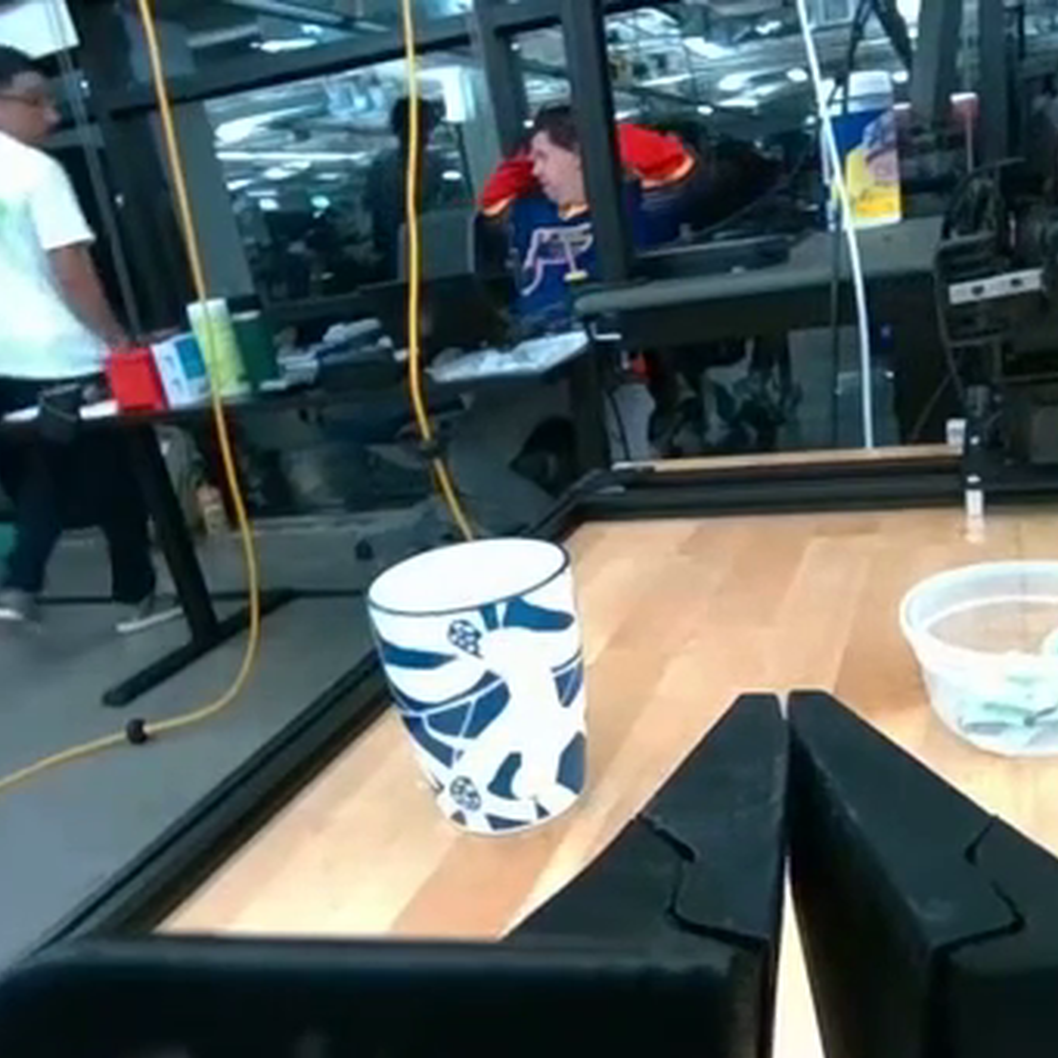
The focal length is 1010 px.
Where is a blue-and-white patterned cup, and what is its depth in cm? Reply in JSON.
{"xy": [476, 625], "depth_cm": 38.3}
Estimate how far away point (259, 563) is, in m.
3.490
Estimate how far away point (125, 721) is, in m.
2.695
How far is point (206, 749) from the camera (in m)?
2.465
